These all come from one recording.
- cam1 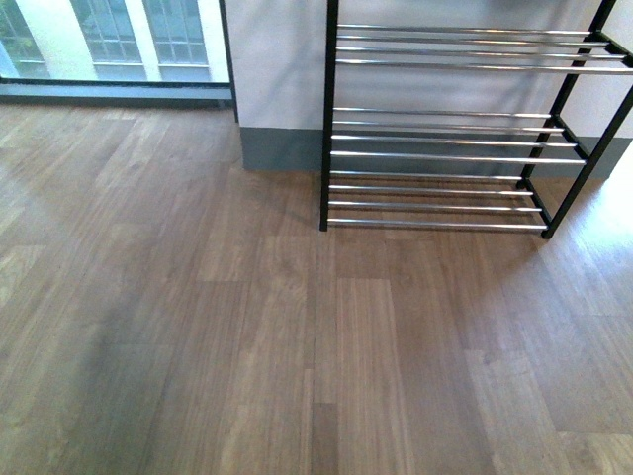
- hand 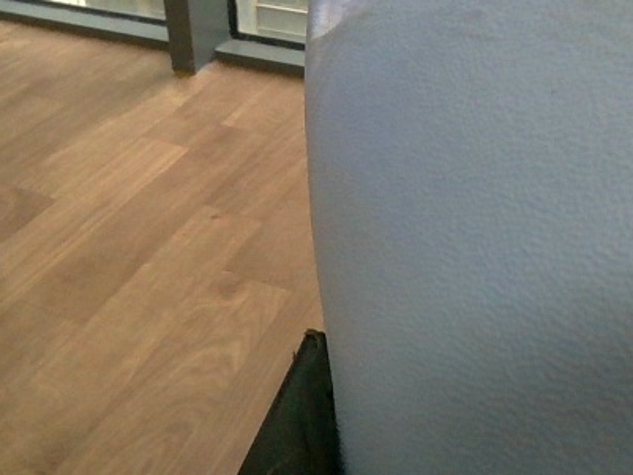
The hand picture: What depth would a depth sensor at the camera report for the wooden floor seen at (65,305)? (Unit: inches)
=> 31.9 inches.
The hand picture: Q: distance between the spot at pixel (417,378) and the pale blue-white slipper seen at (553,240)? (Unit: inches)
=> 0.8 inches.
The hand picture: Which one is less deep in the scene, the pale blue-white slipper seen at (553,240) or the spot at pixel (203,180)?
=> The pale blue-white slipper seen at (553,240).
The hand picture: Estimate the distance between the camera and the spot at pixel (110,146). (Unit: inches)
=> 44.1 inches.
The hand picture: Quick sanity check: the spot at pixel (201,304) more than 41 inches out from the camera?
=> No.
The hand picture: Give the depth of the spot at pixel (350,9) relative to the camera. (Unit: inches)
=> 3.2 inches.
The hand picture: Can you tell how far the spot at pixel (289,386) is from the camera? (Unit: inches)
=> 3.0 inches.
